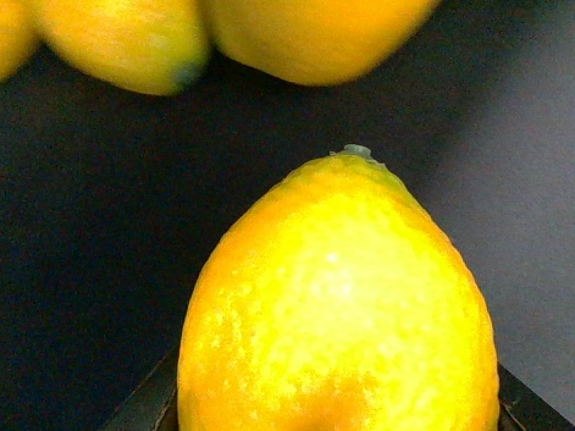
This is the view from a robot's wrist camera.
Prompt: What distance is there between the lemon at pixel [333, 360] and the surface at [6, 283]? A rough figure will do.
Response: Around 0.19 m, point to point.

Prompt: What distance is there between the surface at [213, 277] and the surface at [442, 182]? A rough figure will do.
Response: Around 0.11 m, point to point.

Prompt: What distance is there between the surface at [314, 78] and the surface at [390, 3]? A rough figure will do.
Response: Around 0.03 m, point to point.

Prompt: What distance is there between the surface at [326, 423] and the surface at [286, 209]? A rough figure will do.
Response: Around 0.03 m, point to point.

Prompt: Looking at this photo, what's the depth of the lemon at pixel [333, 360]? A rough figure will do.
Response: Around 0.06 m.

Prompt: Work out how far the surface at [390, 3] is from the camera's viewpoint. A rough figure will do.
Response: Depth: 0.12 m.

